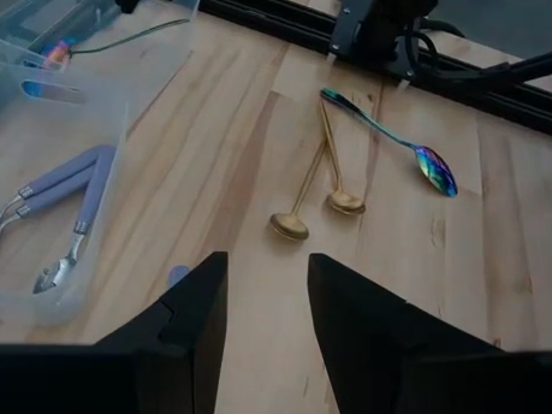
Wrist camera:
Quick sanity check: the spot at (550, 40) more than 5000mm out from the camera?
No
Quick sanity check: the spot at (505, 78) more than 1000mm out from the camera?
No
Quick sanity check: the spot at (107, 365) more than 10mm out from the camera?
Yes
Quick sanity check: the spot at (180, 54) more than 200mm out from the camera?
Yes
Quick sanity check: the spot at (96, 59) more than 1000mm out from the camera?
No
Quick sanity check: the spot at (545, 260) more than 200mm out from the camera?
Yes
